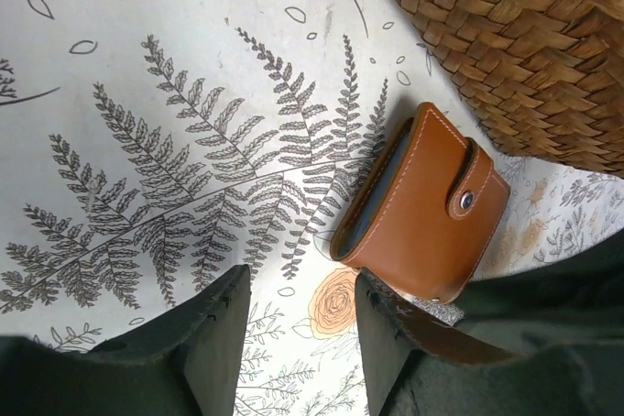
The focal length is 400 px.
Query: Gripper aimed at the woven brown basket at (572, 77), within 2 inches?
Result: no
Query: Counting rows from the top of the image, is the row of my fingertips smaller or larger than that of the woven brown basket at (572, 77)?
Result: larger
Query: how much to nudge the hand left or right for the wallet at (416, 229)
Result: right by 2.1 inches
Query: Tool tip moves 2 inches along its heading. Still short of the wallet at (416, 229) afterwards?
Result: no
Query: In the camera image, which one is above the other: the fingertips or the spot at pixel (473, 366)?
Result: the fingertips
